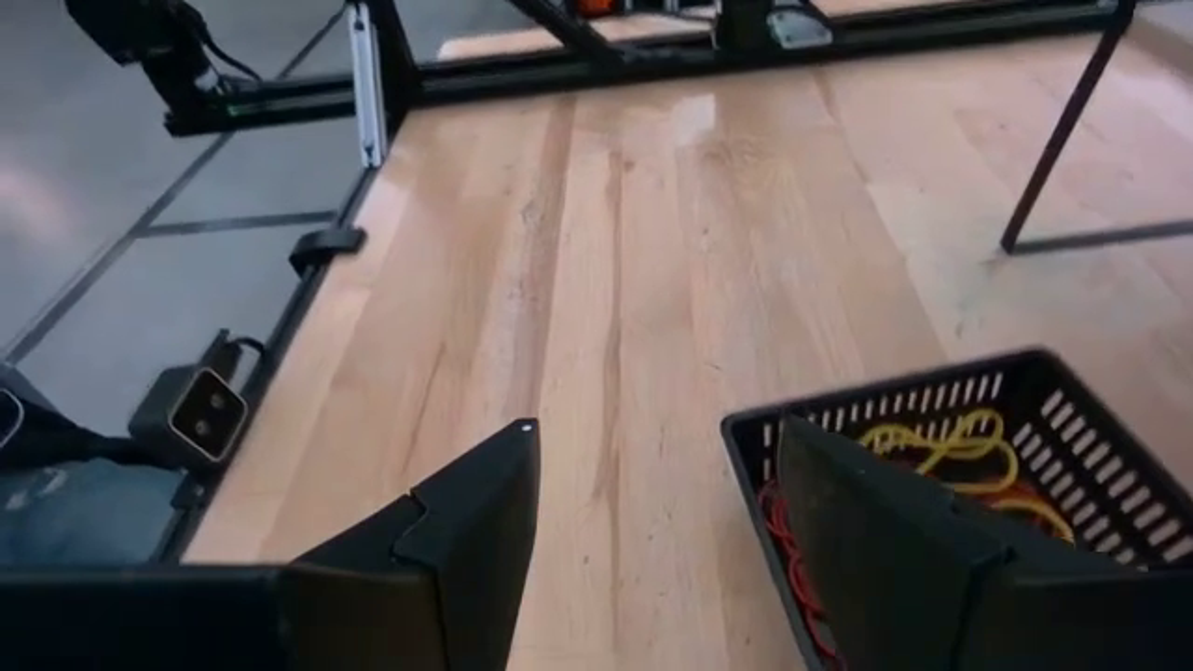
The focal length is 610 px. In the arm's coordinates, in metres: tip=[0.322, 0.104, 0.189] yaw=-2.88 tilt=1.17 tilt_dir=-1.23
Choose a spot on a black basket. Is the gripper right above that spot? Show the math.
Black basket: pixel (1091, 468)
Where the gripper would land: below the picture
Gap right in the picture ≈ 0.171 m
Gap up in the picture ≈ 0.077 m
Picture right, in the arm's axes = (cos(yaw), sin(yaw)) = (cos(-2.88), sin(-2.88)) = (-0.966, -0.259)
Picture up, in the arm's axes = (-sin(yaw), cos(yaw)) = (0.259, -0.966)
Move = gap right × picture right + gap up × picture up = 0.171 × (-0.966, -0.259) + 0.077 × (0.259, -0.966) = (-0.145, -0.119) m
New position = tip + move = (0.322, 0.104) + (-0.145, -0.119) = (0.177, -0.015) m
Distance to move = √((-0.145)² + (-0.119)²) = 0.188 m
Lined up (within 0.02 m)? 0.188 ≥ 0.02, so no
